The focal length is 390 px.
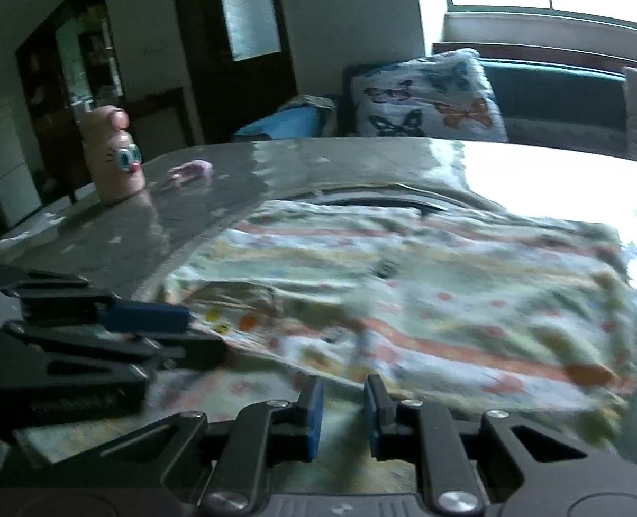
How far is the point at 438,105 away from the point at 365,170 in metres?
1.22

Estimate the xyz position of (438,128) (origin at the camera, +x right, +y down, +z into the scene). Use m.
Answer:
(0.465, -0.521, 1.450)

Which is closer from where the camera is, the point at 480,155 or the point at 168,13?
the point at 480,155

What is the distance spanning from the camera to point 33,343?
125 millimetres

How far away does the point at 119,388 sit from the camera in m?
0.13

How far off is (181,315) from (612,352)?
22.9 centimetres

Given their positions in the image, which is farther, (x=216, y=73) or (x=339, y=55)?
(x=216, y=73)

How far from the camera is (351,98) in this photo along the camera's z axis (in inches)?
70.72

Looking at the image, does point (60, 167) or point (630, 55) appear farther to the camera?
point (60, 167)

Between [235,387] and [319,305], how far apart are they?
85mm

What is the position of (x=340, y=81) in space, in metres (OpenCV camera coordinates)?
(0.108, -0.969, 1.999)

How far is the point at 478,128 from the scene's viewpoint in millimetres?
1420

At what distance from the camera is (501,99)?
60.00 inches

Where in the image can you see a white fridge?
[6,158]

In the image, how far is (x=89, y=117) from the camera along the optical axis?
1.655 feet

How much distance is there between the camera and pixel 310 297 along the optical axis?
25.1 cm

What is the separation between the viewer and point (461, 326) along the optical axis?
20.2 cm

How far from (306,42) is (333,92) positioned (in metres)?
0.34
